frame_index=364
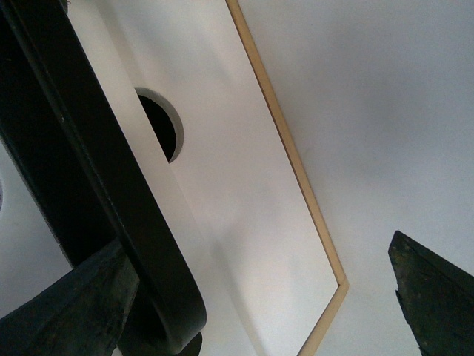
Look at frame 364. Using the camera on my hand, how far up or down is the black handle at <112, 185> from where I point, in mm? 27 millimetres up.
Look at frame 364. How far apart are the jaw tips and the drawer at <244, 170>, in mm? 85 millimetres.
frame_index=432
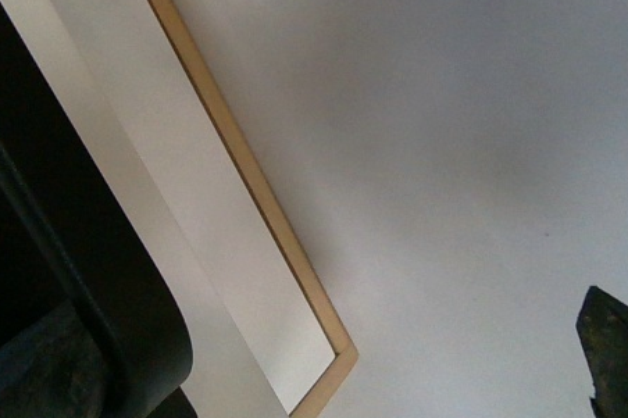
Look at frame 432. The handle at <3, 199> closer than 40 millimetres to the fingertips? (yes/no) No.
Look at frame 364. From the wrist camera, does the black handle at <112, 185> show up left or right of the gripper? Left.
